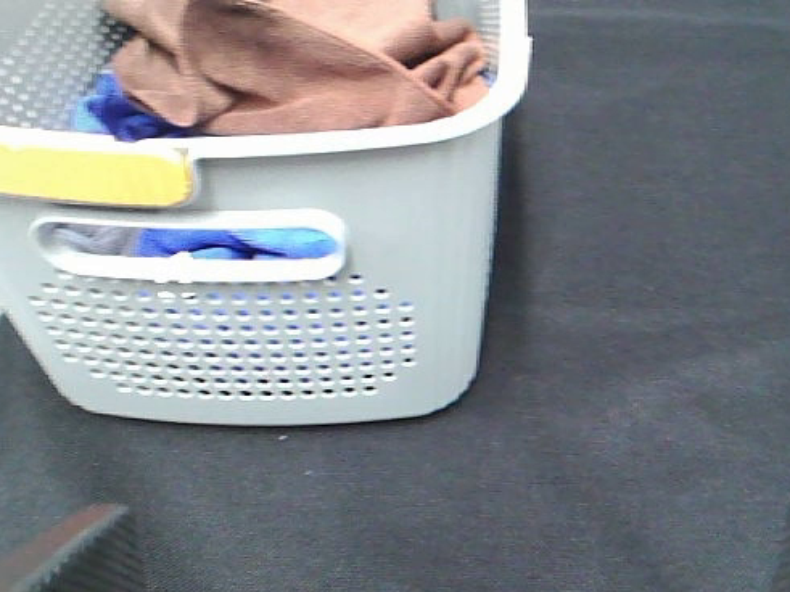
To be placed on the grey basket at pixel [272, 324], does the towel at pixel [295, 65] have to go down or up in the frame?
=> down
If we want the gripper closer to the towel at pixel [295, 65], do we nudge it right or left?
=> left
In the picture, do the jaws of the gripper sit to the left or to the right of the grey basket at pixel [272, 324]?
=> right
